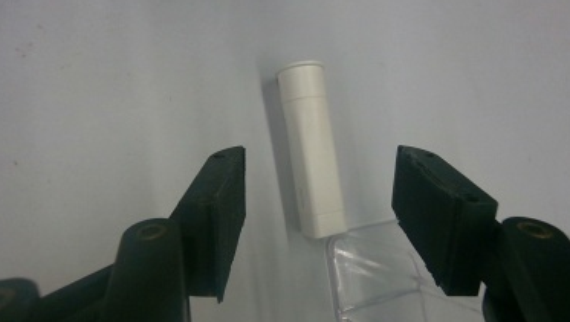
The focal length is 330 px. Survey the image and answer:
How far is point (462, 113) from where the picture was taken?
0.222 metres

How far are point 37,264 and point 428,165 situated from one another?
0.518ft

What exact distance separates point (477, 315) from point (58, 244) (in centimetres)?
23.6

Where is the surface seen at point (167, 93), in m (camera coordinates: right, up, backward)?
(-0.058, 0.033, -0.164)

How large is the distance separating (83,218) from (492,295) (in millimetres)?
154

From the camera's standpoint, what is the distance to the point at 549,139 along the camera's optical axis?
245 millimetres

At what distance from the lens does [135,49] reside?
16.2cm

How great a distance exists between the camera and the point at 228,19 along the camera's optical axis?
0.178 metres

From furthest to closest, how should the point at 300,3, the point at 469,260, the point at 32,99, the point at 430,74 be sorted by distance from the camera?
the point at 430,74, the point at 300,3, the point at 32,99, the point at 469,260

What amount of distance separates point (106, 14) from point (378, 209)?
0.177m

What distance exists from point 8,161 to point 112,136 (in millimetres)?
41

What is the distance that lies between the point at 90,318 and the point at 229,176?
0.040 m

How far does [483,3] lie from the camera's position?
23.9cm

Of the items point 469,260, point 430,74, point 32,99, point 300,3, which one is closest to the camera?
point 469,260

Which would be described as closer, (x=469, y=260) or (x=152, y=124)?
(x=469, y=260)

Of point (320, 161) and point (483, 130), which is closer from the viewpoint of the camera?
point (320, 161)

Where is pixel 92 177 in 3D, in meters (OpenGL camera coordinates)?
(-0.087, -0.008, -0.150)

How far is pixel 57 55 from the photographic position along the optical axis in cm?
15.1

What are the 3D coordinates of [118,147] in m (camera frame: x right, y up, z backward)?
(-0.078, 0.006, -0.155)

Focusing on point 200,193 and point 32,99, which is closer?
point 200,193

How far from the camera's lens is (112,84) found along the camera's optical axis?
0.157 m

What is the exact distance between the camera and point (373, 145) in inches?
7.78

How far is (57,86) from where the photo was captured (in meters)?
0.150
